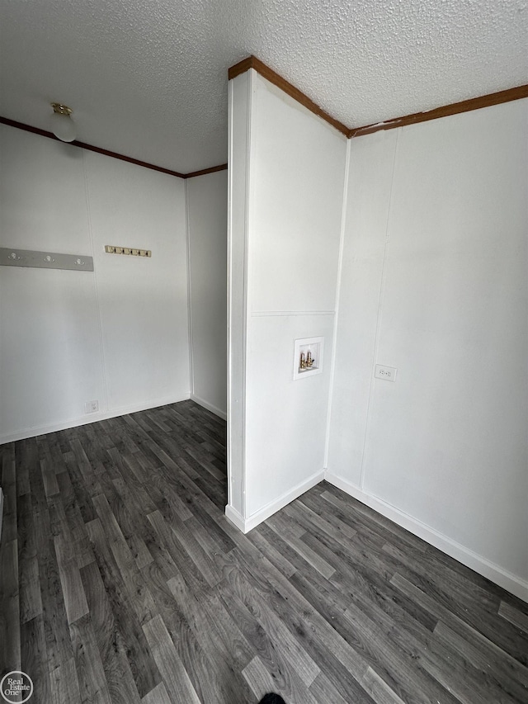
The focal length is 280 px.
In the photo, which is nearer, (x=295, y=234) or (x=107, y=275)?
(x=295, y=234)

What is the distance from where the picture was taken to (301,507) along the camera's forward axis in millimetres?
2025

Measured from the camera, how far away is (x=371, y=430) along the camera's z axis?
199cm

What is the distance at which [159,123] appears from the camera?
206 centimetres

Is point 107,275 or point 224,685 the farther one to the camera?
point 107,275

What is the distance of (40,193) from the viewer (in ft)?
8.02

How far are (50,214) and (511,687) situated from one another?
4.13m

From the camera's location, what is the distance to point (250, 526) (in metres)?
1.81

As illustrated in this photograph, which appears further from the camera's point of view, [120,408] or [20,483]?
[120,408]

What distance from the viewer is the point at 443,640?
4.18 feet

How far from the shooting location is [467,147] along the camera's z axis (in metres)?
1.46

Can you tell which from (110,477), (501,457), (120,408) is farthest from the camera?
(120,408)

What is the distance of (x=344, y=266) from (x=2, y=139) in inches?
112

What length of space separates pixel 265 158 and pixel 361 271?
93 cm

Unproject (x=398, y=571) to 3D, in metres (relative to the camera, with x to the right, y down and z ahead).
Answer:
(0.75, 1.23, 1.58)

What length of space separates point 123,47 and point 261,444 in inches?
85.1

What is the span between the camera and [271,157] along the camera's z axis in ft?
4.82

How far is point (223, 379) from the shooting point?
3.25 m

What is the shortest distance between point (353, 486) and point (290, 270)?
5.46 ft

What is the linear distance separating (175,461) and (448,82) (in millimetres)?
3019

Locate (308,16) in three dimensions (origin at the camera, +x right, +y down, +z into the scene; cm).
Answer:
(17, -126, 106)

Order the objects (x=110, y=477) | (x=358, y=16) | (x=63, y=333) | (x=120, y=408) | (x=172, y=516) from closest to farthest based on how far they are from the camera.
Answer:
(x=358, y=16) → (x=172, y=516) → (x=110, y=477) → (x=63, y=333) → (x=120, y=408)

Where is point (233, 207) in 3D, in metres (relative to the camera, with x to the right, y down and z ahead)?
(-0.16, -0.77, 1.49)
